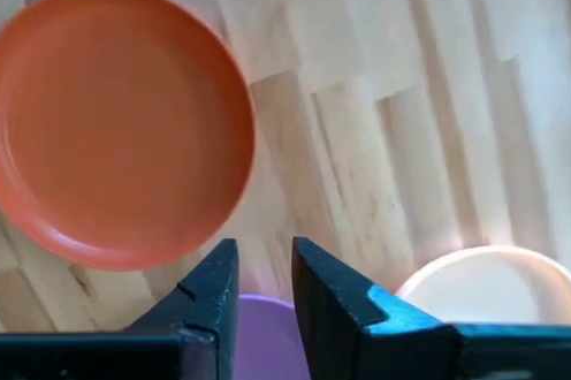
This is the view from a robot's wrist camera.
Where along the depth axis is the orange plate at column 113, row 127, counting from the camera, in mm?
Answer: 286
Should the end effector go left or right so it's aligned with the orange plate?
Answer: left
